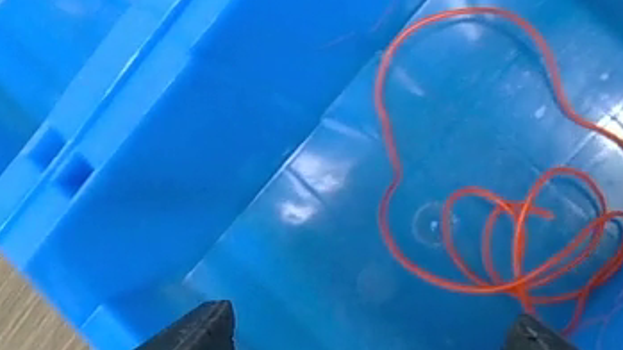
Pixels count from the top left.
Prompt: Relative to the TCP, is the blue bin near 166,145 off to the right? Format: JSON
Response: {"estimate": false}

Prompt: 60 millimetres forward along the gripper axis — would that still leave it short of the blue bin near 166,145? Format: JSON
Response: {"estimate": true}

